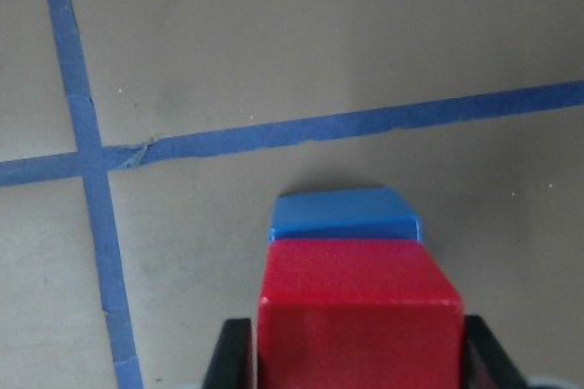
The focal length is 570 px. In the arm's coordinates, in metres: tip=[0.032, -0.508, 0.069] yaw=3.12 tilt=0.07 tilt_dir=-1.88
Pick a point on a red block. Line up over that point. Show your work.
Red block: pixel (360, 315)
Going straight down, the gripper lands at: (351, 346)
Error right in the image ~ 0.001 m
Error up in the image ~ 0.015 m
Image right, in the arm's axes = (cos(yaw), sin(yaw)) = (cos(3.12), sin(3.12)) = (-1.000, 0.022)
Image up, in the arm's axes = (-sin(yaw), cos(yaw)) = (-0.022, -1.000)
Move = error right * image right + error up * image up = 0.001 * (-1.000, 0.022) + 0.015 * (-0.022, -1.000) = (-0.001, -0.015) m
Goal = tip + move = (0.032, -0.508) + (-0.001, -0.015) = (0.031, -0.523) m
Distance to move = sqrt((-0.001)**2 + (-0.015)**2) = 0.015 m
Lined up before the move (within 0.02 m)? 0.015 < 0.02, so yes
